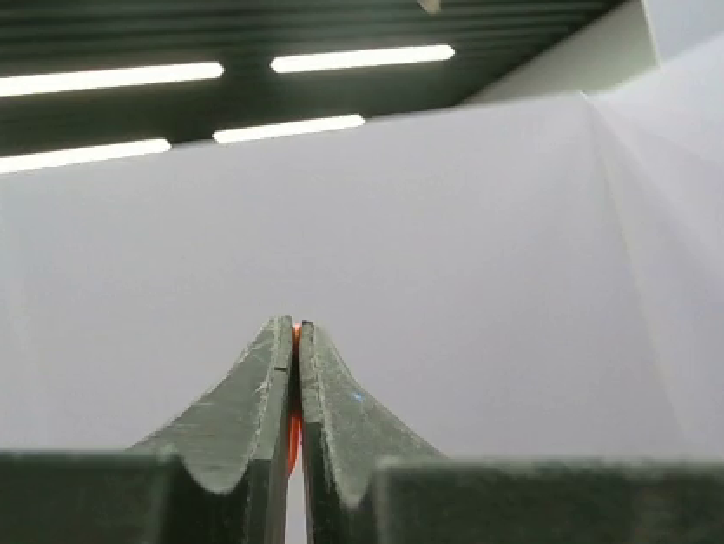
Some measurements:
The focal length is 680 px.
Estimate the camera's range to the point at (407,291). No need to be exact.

84 cm

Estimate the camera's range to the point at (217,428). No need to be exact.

9 cm

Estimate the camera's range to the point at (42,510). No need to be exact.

3 cm

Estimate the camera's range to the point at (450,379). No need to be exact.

86 cm

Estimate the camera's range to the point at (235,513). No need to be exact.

4 cm

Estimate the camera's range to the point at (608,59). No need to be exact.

404 cm

